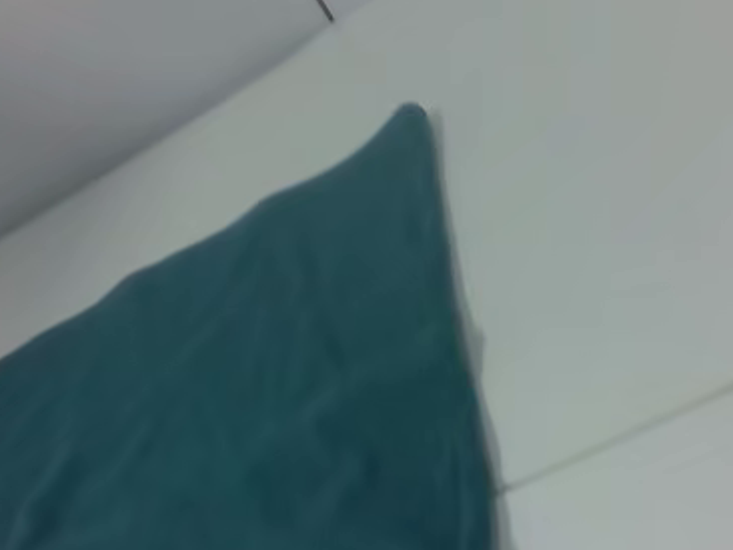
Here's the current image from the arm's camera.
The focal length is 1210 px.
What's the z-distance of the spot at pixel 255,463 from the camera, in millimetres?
508

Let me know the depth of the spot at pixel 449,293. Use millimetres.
525

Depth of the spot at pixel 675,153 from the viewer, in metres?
0.514

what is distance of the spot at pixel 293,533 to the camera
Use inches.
17.7

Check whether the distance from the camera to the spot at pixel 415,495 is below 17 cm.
no

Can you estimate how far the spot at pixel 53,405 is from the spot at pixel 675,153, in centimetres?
36.8

